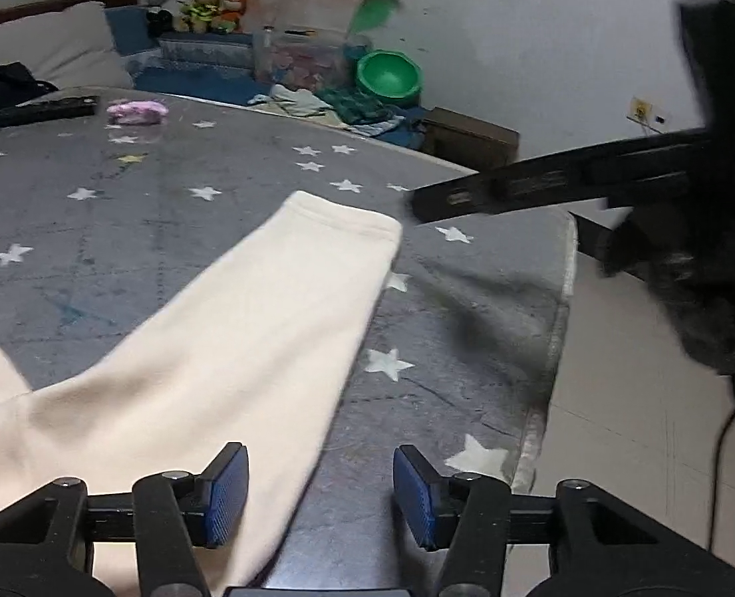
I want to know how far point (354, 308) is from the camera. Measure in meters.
0.246 m

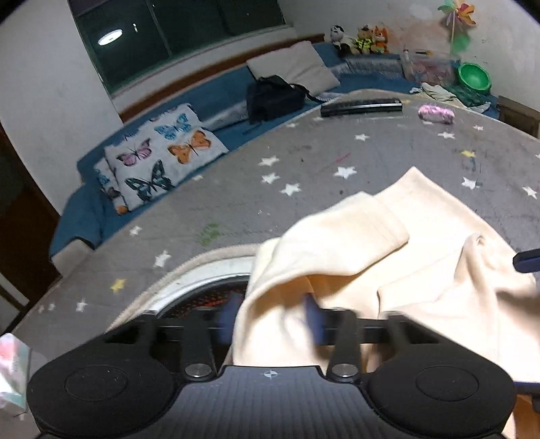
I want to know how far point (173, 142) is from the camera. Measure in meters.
1.203 m

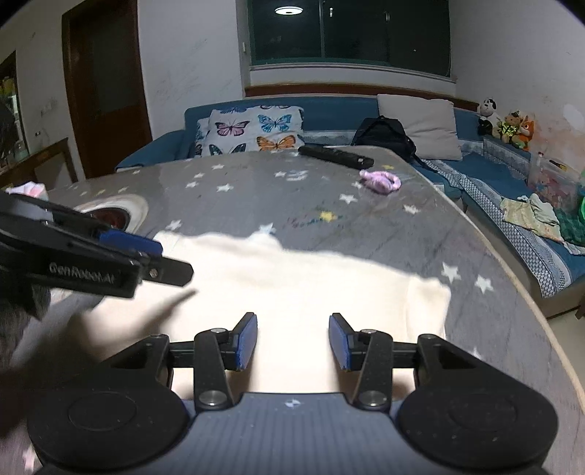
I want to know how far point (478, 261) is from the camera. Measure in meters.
0.243 m

